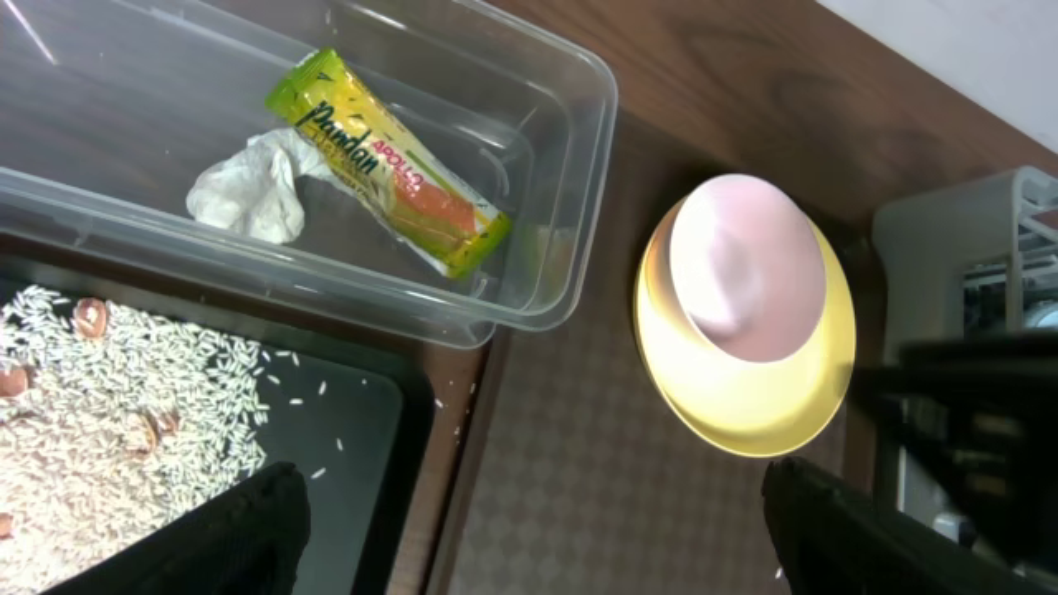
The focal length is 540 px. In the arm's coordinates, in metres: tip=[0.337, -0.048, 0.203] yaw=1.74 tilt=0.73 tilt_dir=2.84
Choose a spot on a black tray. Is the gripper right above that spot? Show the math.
Black tray: pixel (372, 412)
Spot straight below the gripper: (382, 425)
Offset right in the image ≈ -0.006 m
Offset up in the image ≈ 0.007 m
Image right, in the arm's axes = (cos(yaw), sin(yaw)) = (cos(1.74), sin(1.74)) = (-0.168, 0.986)
Image up, in the arm's axes = (-sin(yaw), cos(yaw)) = (-0.986, -0.168)
Move = offset right · image right + offset up · image up = -0.006 · (-0.168, 0.986) + 0.007 · (-0.986, -0.168) = (-0.006, -0.007) m
Target = tip + move = (0.337, -0.048) + (-0.006, -0.007) = (0.331, -0.055) m
Distance to move = √((-0.006)² + (-0.007)²) = 0.009 m
Lined up (within 0.02 m)? 0.009 < 0.02, so yes
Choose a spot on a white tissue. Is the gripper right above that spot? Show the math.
White tissue: pixel (240, 197)
Spot straight below the gripper: (382, 425)
Offset right in the image ≈ -0.075 m
Offset up in the image ≈ 0.104 m
Image right, in the arm's axes = (cos(yaw), sin(yaw)) = (cos(1.74), sin(1.74)) = (-0.168, 0.986)
Image up, in the arm's axes = (-sin(yaw), cos(yaw)) = (-0.986, -0.168)
Move = offset right · image right + offset up · image up = -0.075 · (-0.168, 0.986) + 0.104 · (-0.986, -0.168) = (-0.090, -0.091) m
Target = tip + move = (0.337, -0.048) + (-0.090, -0.091) = (0.247, -0.139) m
Distance to move = √((-0.090)² + (-0.091)²) = 0.128 m
Lined up (within 0.02 m)? 0.128 ≥ 0.02, so no
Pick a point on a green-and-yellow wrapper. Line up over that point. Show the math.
Green-and-yellow wrapper: pixel (424, 204)
Spot straight below the gripper: (382, 425)
Offset right in the image ≈ 0.013 m
Offset up in the image ≈ 0.119 m
Image right, in the arm's axes = (cos(yaw), sin(yaw)) = (cos(1.74), sin(1.74)) = (-0.168, 0.986)
Image up, in the arm's axes = (-sin(yaw), cos(yaw)) = (-0.986, -0.168)
Move = offset right · image right + offset up · image up = 0.013 · (-0.168, 0.986) + 0.119 · (-0.986, -0.168) = (-0.120, -0.007) m
Target = tip + move = (0.337, -0.048) + (-0.120, -0.007) = (0.217, -0.055) m
Distance to move = √((-0.120)² + (-0.007)²) = 0.120 m
Lined up before moving (within 0.02 m)? 0.120 ≥ 0.02, so no
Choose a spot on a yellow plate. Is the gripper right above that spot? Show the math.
Yellow plate: pixel (757, 407)
Spot straight below the gripper: (382, 425)
Offset right in the image ≈ 0.251 m
Offset up in the image ≈ 0.009 m
Image right, in the arm's axes = (cos(yaw), sin(yaw)) = (cos(1.74), sin(1.74)) = (-0.168, 0.986)
Image up, in the arm's axes = (-sin(yaw), cos(yaw)) = (-0.986, -0.168)
Move = offset right · image right + offset up · image up = 0.251 · (-0.168, 0.986) + 0.009 · (-0.986, -0.168) = (-0.051, 0.246) m
Target = tip + move = (0.337, -0.048) + (-0.051, 0.246) = (0.286, 0.198) m
Distance to move = √((-0.051)² + 0.246²) = 0.251 m
Lined up (within 0.02 m)? 0.251 ≥ 0.02, so no
